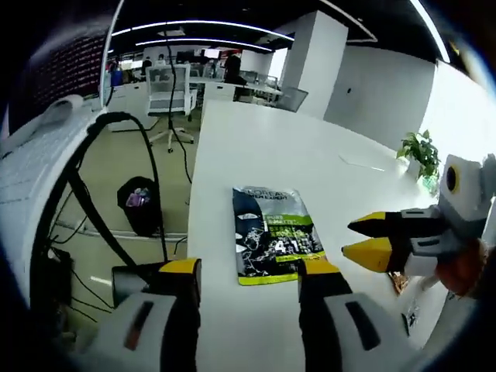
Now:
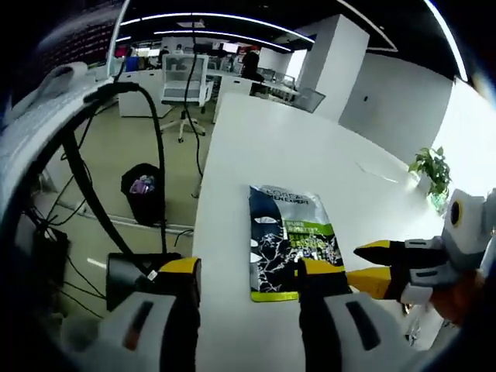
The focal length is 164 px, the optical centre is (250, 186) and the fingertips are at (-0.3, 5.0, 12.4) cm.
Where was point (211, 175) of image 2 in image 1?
[198, 182]
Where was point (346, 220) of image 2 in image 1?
[326, 211]
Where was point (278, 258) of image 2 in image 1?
[260, 247]
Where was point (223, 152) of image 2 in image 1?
[208, 160]
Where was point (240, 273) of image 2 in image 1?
[229, 264]
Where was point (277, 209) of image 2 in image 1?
[257, 206]
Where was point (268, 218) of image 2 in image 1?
[250, 215]
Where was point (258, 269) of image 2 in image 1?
[242, 257]
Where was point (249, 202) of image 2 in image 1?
[233, 203]
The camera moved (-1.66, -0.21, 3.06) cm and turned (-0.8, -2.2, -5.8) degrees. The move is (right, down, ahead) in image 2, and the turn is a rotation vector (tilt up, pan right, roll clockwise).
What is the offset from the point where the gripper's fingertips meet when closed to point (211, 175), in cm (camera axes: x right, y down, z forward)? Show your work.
In image 1: (198, 182)
Lens distortion: small
With the camera's turn undone = (198, 182) rotated by (0.8, 2.2, 5.8) degrees = (206, 175)
Disparity in x = 206 - 211 = -5 px, too small to triangulate
Depth ≈ 22.9 cm
Right of the camera = (x - centre x) × depth / focal length = (211 - 250) × 22.9 / 164 = -5.4 cm
Down from the camera = (y - centre y) × depth / focal length = (175 - 186) × 22.9 / 164 = -1.5 cm
Offset = (right, down, depth) - fingertips = (-5.4, -1.5, 22.9) - (-0.3, 5.0, 12.4) = (-5.1, -6.5, 10.5) cm
If I closed now, would that point be between the fingertips? no
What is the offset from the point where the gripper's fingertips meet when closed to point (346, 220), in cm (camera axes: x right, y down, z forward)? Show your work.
In image 1: (326, 211)
Lens distortion: too large to triangulate
Depth ≈ 23.0 cm
Right of the camera ≈ 15.7 cm
Down from the camera ≈ 5.6 cm
Offset = (right, down, depth) - fingertips = (15.7, 5.6, 23.0) - (-0.3, 5.0, 12.4) = (16.0, 0.6, 10.6) cm
If I closed now, would that point be between the fingertips? no
